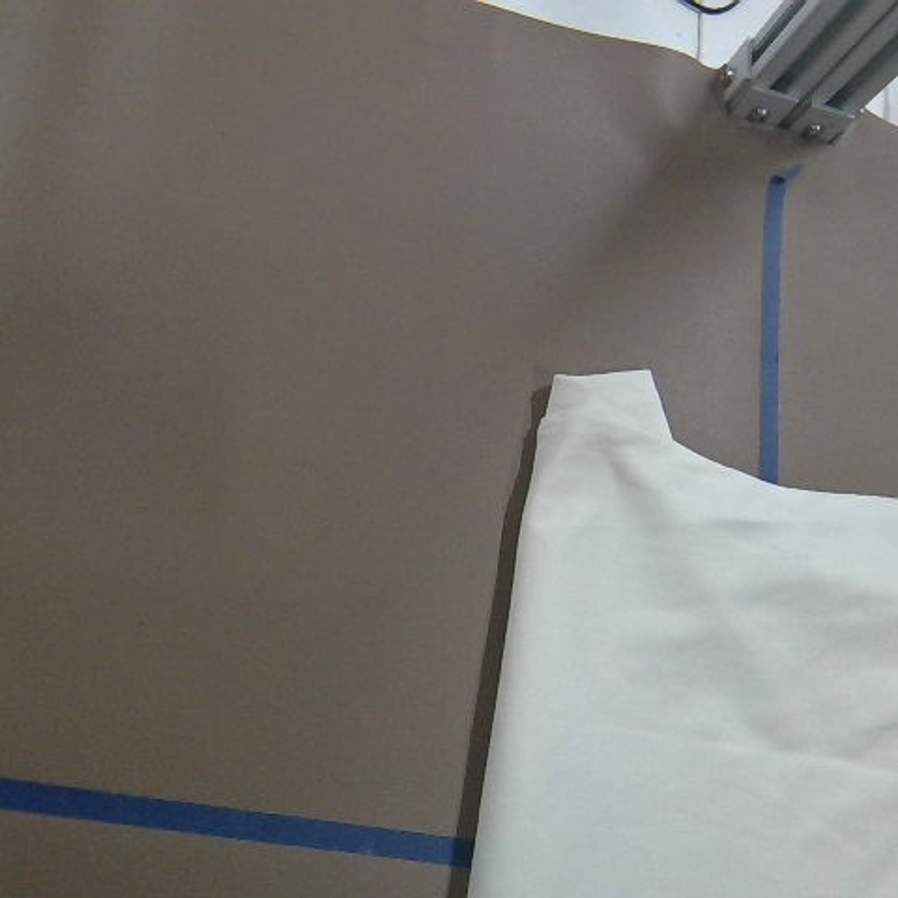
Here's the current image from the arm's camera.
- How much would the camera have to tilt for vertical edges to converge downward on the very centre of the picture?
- 22°
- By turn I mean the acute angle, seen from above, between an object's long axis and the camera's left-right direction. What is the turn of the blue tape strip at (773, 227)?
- 80°
